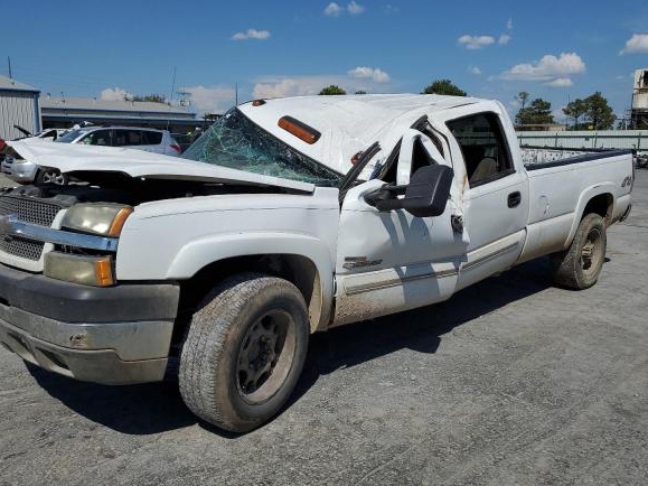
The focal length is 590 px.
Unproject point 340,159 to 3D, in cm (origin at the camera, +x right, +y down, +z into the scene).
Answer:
(11, -54, 386)

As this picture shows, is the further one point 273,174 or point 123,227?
point 273,174

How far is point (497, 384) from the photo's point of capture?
3.86 meters

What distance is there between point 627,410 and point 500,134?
240cm

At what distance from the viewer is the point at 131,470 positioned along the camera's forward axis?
109 inches

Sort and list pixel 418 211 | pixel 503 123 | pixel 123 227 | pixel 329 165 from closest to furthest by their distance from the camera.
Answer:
pixel 123 227 → pixel 418 211 → pixel 329 165 → pixel 503 123

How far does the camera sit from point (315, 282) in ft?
11.2

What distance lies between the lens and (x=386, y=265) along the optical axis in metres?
3.71

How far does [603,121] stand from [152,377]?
7370cm

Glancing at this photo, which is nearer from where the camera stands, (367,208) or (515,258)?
(367,208)

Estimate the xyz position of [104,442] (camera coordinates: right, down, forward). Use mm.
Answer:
(-1120, 1020, 3016)

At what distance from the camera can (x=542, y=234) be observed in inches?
210

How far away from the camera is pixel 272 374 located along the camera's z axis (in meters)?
3.31

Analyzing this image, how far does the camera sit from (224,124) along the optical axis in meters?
4.61

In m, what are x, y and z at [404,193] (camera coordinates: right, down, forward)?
(0.47, -0.29, 3.44)

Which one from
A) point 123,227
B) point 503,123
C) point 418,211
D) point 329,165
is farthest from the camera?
point 503,123

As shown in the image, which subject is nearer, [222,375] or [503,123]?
[222,375]

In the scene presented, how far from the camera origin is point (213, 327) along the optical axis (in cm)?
284

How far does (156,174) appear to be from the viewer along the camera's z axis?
278 centimetres

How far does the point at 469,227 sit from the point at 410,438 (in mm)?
1695

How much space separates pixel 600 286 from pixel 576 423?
365cm

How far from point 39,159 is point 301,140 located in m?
1.67

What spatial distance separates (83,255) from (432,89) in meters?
46.1
